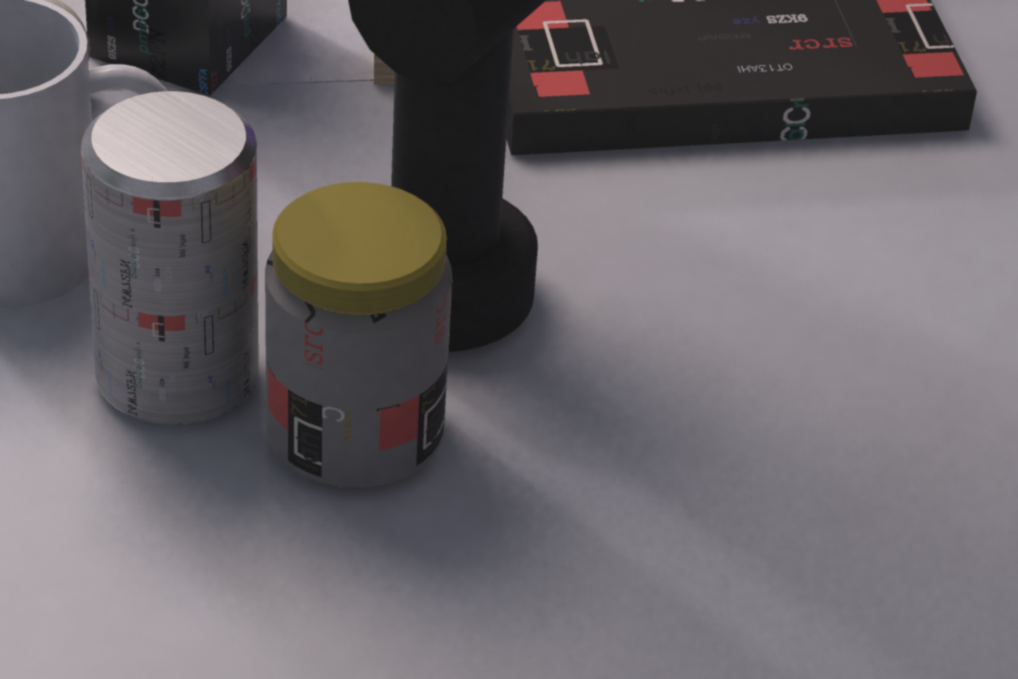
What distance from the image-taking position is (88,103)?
108.2 cm

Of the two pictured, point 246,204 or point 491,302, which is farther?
point 491,302

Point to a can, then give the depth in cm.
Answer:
(172, 256), 99.6 cm

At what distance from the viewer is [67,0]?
128.2 cm

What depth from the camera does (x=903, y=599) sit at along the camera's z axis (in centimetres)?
100.6

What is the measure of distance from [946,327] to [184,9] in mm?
371

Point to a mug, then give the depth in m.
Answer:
(47,147), 1.063 m

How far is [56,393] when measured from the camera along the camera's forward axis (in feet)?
3.50

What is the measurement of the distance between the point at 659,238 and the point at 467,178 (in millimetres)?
137

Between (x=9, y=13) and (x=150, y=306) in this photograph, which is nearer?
(x=150, y=306)

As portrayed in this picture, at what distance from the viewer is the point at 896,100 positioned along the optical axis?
1221 millimetres

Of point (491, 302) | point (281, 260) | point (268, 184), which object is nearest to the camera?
point (281, 260)

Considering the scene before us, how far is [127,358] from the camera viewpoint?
3.395 feet

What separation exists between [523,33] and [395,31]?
9.27 inches

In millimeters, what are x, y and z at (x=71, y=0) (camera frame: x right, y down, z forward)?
(-212, -164, 1282)

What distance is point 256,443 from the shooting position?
105.3 cm

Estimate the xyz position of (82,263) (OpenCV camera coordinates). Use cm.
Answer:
(-18.0, -3.2, 111.7)

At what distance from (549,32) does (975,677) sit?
40.6cm

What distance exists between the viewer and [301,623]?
0.98 m
